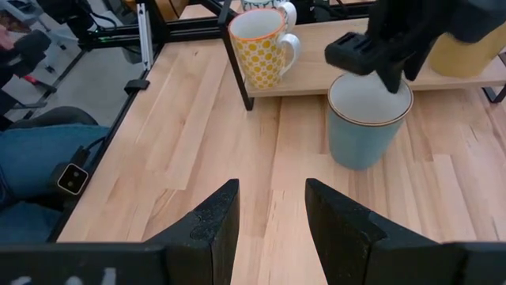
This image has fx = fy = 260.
Q1. If the white handle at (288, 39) and the teal mug at (368, 110) were both pushed leftward across the camera's view, which of the white handle or the teal mug at (368, 110) would be in the lead?
A1. the white handle

Q2. If this photo were turned upside down, would the white handle show up to the left or right of the teal mug at (368, 110)?
A2. right

